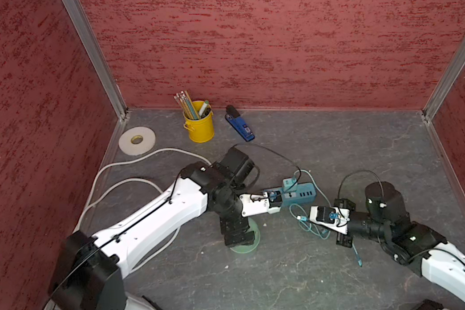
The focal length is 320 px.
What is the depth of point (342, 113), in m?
1.232
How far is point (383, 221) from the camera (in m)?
0.631
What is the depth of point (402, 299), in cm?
82.0
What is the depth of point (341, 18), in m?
0.968
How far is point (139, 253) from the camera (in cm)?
46.8
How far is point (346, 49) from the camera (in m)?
1.047
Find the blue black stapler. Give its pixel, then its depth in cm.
(232, 115), 117.6 cm
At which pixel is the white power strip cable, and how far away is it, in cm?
(89, 207), 99.5 cm
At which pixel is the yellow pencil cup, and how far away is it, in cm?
(200, 129), 107.7 cm
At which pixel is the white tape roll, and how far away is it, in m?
(134, 140), 1.131 m
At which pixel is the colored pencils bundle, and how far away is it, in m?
(182, 97), 1.023 m
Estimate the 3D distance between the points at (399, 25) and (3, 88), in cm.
105.2
